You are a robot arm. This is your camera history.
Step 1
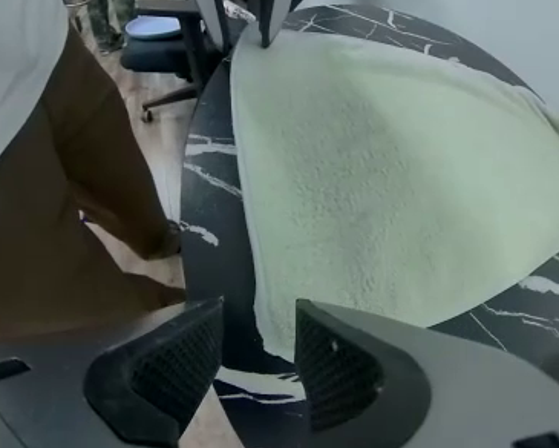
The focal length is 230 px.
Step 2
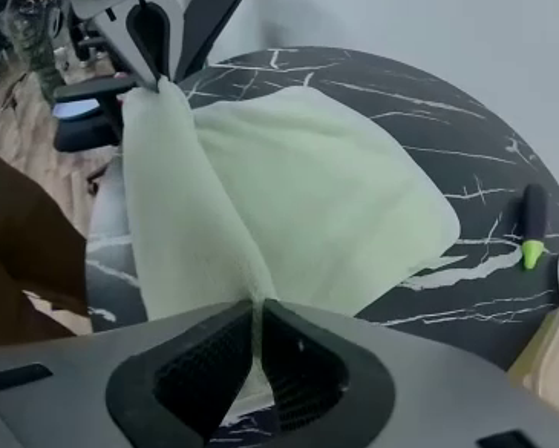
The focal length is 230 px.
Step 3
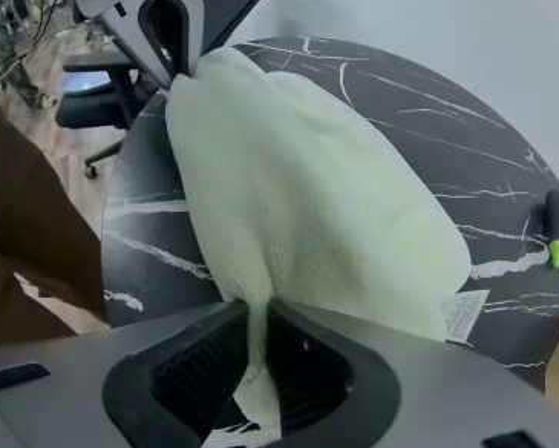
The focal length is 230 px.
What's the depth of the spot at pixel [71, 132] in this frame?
roughly 0.990 m

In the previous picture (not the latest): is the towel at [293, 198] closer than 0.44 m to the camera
yes

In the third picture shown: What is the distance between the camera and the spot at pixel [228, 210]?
roughly 0.127 m

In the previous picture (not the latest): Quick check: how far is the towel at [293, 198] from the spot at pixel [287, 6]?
roughly 0.975 m

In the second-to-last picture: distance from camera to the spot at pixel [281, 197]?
roughly 0.218 m

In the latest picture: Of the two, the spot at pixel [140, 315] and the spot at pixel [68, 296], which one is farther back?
the spot at pixel [68, 296]

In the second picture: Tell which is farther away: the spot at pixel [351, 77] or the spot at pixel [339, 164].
the spot at pixel [351, 77]

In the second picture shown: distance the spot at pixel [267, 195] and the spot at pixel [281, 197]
roughly 0.013 m

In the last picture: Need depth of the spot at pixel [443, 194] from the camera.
roughly 0.213 m

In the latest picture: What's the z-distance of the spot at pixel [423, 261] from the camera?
roughly 0.161 m

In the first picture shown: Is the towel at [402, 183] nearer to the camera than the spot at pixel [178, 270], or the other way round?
the towel at [402, 183]

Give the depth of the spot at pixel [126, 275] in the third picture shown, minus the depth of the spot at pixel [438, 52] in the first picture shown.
-0.161 m

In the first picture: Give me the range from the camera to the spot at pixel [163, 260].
roughly 0.763 m

